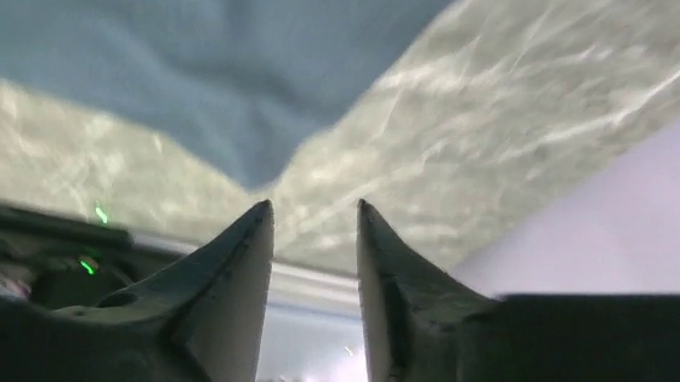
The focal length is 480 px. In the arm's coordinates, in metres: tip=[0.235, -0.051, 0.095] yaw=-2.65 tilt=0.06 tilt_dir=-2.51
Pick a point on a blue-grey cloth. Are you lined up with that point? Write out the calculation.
Blue-grey cloth: at (219, 5)
Where the gripper would land: (307, 45)
Error right in the picture ≈ -0.034 m
Error up in the picture ≈ 0.021 m
Picture right, in the arm's axes = (cos(yaw), sin(yaw)) = (cos(-2.65), sin(-2.65)) = (-0.882, -0.472)
Picture up, in the arm's axes = (-sin(yaw), cos(yaw)) = (0.472, -0.882)
Move = error right × picture right + error up × picture up = -0.034 × (-0.882, -0.472) + 0.021 × (0.472, -0.882) = (0.040, -0.002) m
Goal = tip + move = (0.235, -0.051) + (0.040, -0.002) = (0.275, -0.053) m
Length of the move = √(0.040² + (-0.002)²) = 0.040 m
Lined up (within 0.02 m)? 0.040 ≥ 0.02, so no
